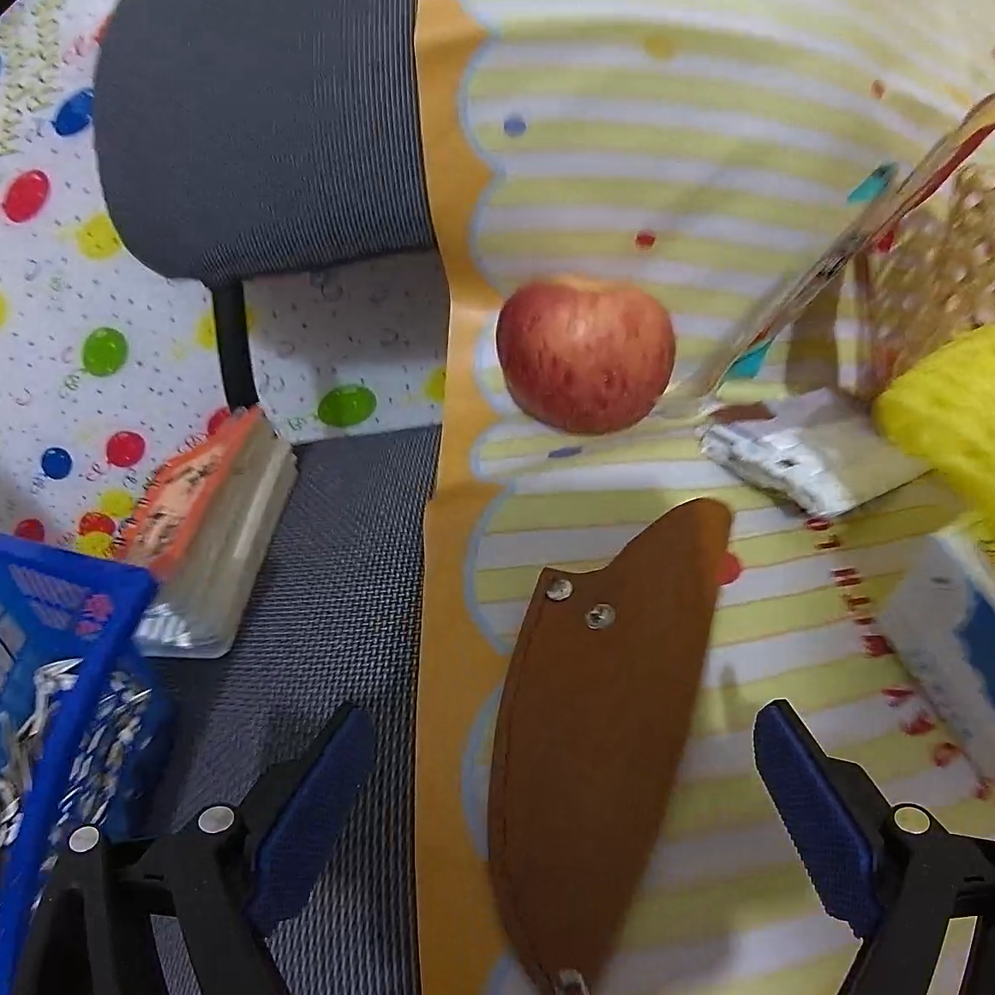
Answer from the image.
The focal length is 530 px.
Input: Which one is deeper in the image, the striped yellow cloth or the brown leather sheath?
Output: the striped yellow cloth
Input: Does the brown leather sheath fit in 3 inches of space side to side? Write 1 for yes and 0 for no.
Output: 1
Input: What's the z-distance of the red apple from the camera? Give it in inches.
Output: 7.4 inches
